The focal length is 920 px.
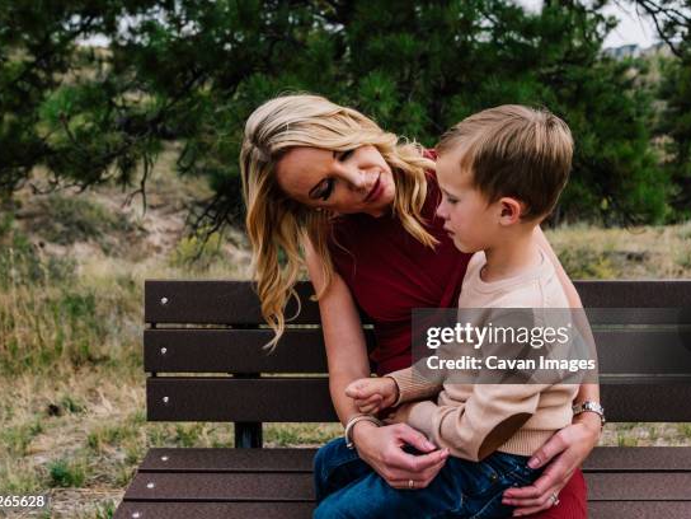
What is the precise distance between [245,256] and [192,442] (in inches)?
240

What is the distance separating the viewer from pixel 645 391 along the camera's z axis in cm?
252

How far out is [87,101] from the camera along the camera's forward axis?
18.7 ft

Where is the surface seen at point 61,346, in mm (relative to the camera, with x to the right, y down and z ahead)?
(-1379, 423, 4475)

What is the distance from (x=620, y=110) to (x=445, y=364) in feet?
14.7

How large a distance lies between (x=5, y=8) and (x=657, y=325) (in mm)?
4623

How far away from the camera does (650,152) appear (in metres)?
6.58

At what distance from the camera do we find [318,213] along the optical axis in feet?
7.11

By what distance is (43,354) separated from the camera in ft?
14.5

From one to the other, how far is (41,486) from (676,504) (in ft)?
6.76

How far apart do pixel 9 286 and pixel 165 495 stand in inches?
151

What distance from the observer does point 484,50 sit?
538cm

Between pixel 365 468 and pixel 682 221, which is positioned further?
pixel 682 221

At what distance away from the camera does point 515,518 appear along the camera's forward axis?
179cm

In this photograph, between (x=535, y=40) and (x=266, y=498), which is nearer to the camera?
(x=266, y=498)

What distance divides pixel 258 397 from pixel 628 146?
408 cm

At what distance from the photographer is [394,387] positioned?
1.97m

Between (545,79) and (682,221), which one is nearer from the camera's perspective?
(545,79)

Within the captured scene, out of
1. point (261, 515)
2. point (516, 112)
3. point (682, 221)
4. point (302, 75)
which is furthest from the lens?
point (682, 221)

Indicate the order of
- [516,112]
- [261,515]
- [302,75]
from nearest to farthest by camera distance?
[516,112] → [261,515] → [302,75]

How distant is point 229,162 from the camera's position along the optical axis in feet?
18.8

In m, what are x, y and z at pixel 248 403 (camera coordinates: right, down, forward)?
(-0.27, 0.40, 2.55)

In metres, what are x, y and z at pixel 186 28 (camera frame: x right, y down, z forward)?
(-0.99, -1.43, 5.70)
